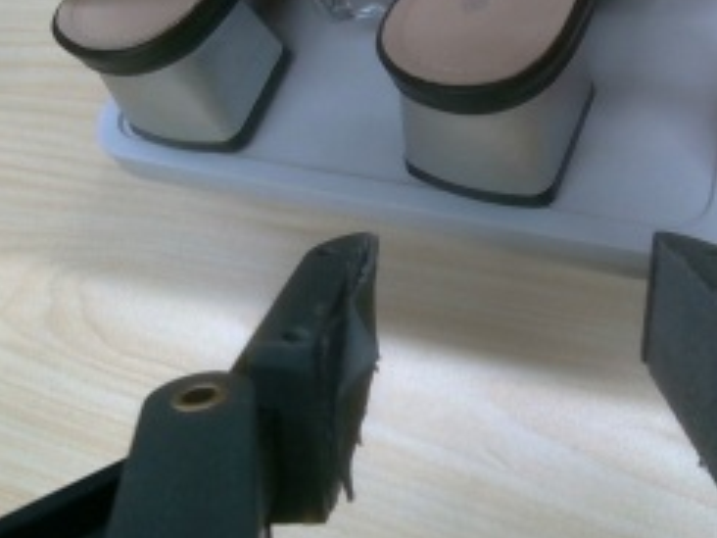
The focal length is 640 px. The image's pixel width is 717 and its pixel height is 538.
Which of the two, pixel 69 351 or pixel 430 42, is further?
pixel 69 351

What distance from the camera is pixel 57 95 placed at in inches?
11.76

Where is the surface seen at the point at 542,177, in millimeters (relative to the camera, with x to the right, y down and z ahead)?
(53, -26, 179)

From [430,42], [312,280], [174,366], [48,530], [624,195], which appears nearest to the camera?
[48,530]

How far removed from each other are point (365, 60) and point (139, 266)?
0.362ft

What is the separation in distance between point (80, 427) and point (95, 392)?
0.038 feet

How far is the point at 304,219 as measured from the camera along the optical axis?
0.746ft

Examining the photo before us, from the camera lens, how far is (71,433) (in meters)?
0.22

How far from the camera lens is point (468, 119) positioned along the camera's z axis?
6.37 inches

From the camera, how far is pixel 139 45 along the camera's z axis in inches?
7.78

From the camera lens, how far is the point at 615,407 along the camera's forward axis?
0.17m

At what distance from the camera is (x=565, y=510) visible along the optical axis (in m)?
0.16

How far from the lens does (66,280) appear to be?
251 millimetres

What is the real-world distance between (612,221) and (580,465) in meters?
0.07

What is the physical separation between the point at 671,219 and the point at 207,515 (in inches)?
6.21

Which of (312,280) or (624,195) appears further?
(624,195)

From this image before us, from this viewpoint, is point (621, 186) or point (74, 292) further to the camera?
point (74, 292)

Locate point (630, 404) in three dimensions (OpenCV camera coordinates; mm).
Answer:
(74, 37, 166)

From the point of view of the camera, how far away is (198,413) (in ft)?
0.22

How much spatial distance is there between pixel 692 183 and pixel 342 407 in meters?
0.14

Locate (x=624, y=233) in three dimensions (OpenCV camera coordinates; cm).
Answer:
(7.7, -1.0, 17.5)

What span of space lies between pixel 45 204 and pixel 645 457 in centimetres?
23.8

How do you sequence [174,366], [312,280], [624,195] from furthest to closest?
1. [174,366]
2. [624,195]
3. [312,280]
